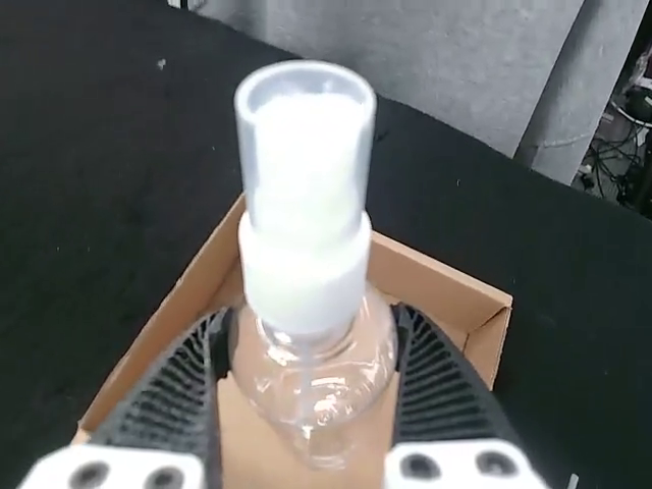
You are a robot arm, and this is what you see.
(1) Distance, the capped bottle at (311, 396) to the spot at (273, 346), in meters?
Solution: approx. 0.015 m
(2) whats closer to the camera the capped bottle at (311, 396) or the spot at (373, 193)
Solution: the capped bottle at (311, 396)
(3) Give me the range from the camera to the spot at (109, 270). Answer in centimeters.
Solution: approx. 28.2 cm
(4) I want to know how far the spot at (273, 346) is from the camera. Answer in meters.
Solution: approx. 0.112 m
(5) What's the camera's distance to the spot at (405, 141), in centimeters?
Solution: approx. 33.4 cm
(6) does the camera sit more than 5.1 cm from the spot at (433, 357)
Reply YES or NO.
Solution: YES
